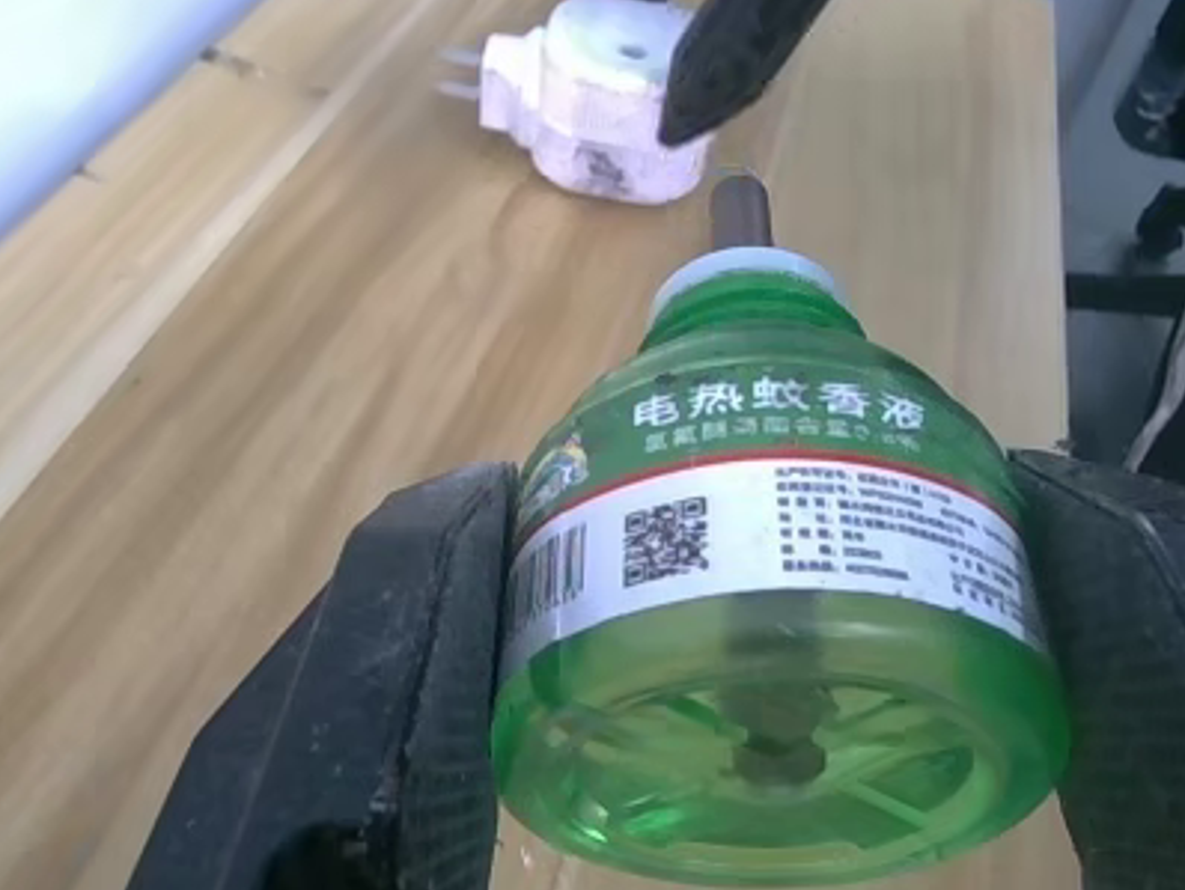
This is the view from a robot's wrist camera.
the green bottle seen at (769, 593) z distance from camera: 7.0 cm
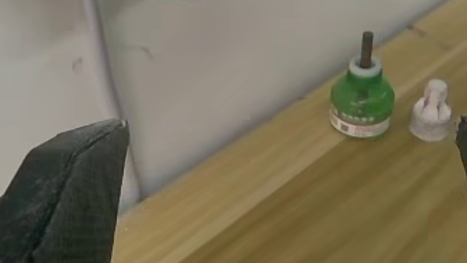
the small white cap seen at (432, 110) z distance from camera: 37.0 cm
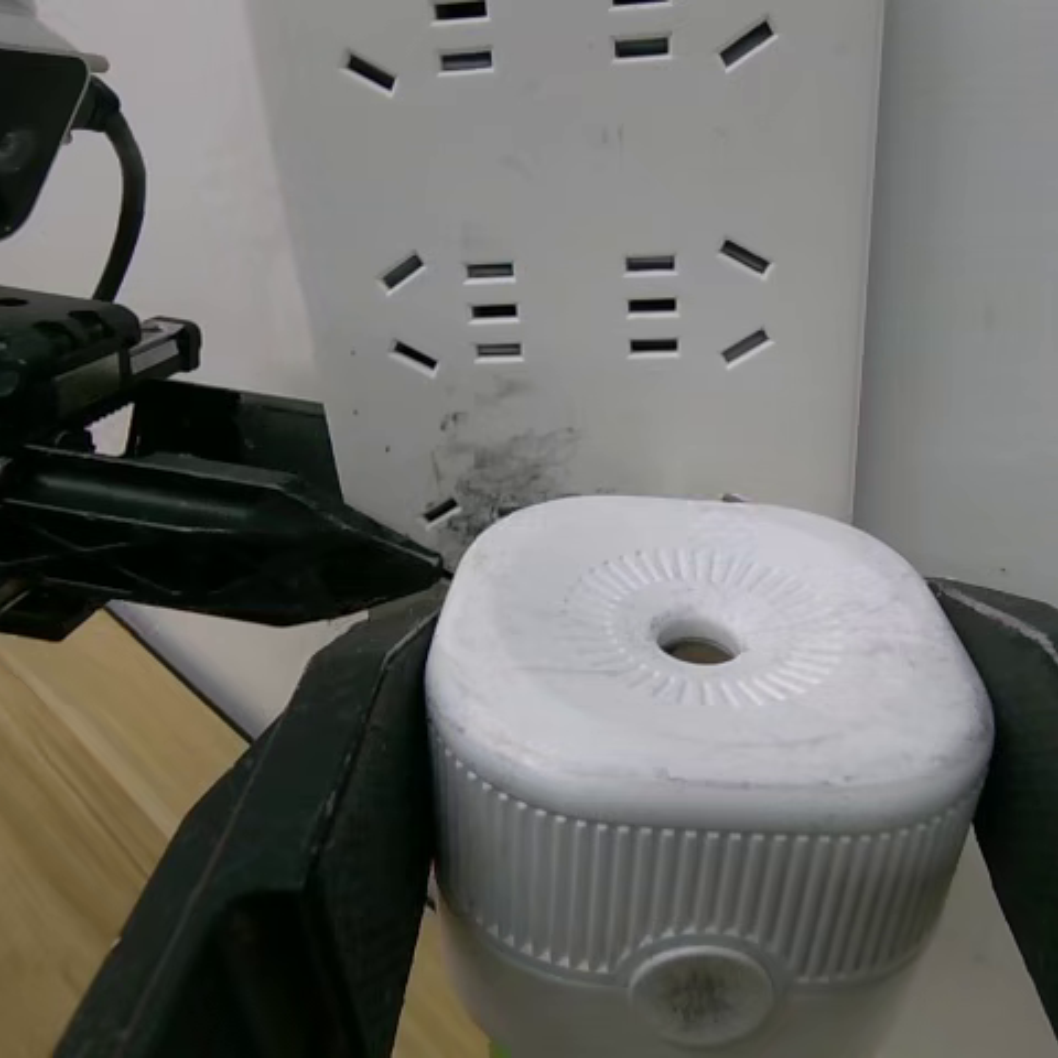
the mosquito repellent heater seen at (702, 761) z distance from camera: 6.9 cm
